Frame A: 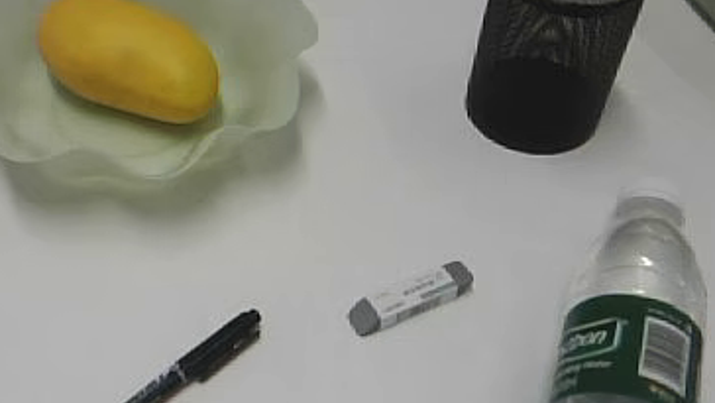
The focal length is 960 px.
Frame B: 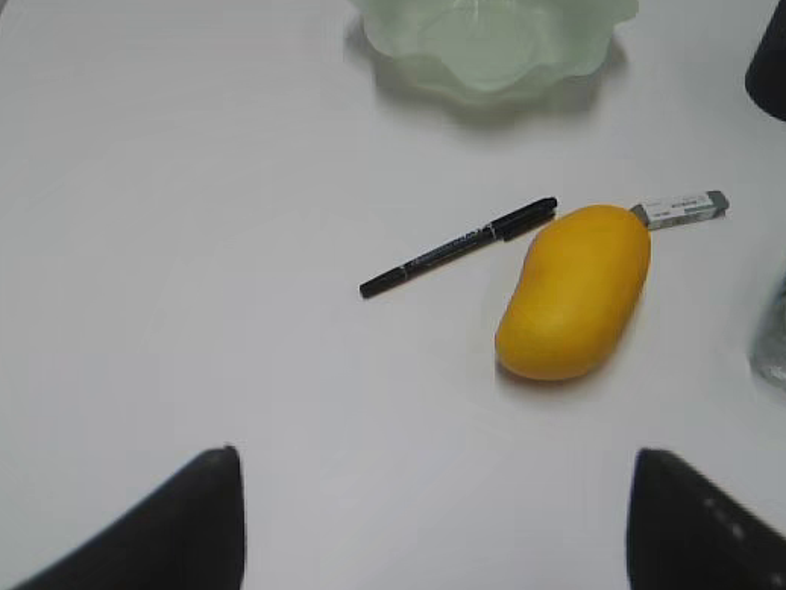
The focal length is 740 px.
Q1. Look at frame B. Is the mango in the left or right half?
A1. right

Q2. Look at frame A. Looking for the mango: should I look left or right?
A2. left

